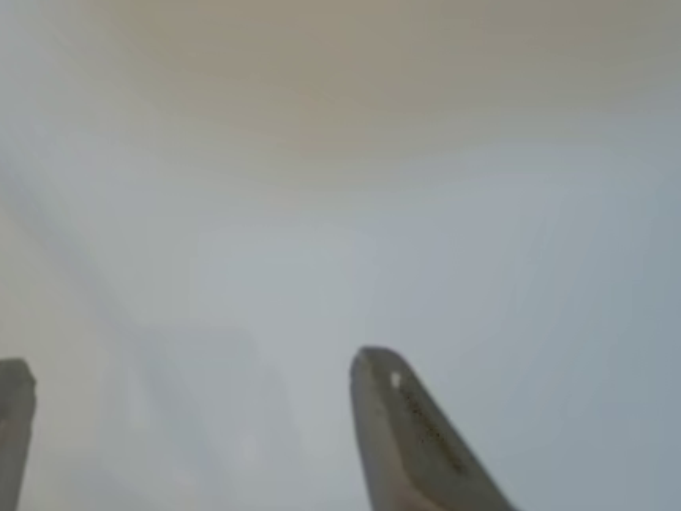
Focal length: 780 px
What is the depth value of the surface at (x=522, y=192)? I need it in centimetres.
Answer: 19.7
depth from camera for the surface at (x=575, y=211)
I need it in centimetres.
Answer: 20.4
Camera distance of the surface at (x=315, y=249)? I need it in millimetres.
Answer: 205
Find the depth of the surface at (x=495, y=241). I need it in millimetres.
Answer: 208
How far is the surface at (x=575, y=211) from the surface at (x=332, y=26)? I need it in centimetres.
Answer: 8.2
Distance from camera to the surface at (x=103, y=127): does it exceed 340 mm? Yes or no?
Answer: no
